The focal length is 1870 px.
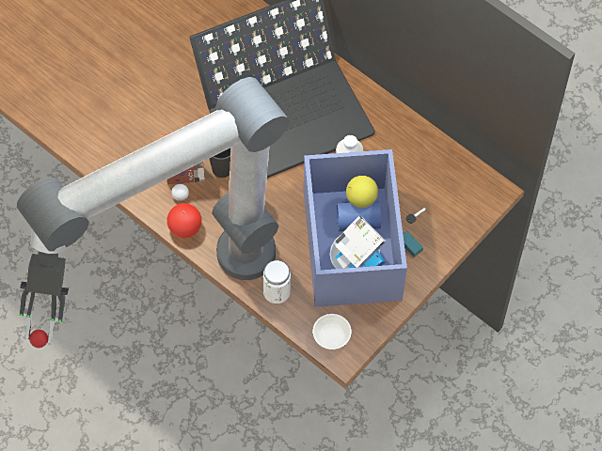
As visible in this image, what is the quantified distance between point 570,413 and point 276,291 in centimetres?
123.2

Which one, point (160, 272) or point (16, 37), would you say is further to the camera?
point (160, 272)

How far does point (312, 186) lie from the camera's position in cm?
434.1

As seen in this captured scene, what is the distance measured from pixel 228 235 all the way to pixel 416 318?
41.30 inches

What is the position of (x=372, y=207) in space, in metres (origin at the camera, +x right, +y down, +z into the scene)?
(0.163, -0.042, 4.285)

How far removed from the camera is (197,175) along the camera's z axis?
4357 millimetres

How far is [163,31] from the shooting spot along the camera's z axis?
15.016 ft

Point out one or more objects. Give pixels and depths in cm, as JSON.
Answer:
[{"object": "laptop", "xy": [288, 73], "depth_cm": 449.7}, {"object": "ball", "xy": [180, 192], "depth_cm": 433.0}]

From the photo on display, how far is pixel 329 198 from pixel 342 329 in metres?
0.337

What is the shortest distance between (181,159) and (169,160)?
2.3 cm

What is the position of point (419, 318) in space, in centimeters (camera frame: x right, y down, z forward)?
(33.0, 25.7, 518.4)

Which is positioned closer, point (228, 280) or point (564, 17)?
point (228, 280)

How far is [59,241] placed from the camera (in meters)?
3.793

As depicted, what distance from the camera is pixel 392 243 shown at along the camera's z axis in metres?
4.281

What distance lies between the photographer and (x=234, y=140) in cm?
375.0

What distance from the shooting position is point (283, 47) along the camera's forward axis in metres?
4.453

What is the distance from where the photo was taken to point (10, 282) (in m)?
5.218

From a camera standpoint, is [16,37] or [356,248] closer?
[356,248]
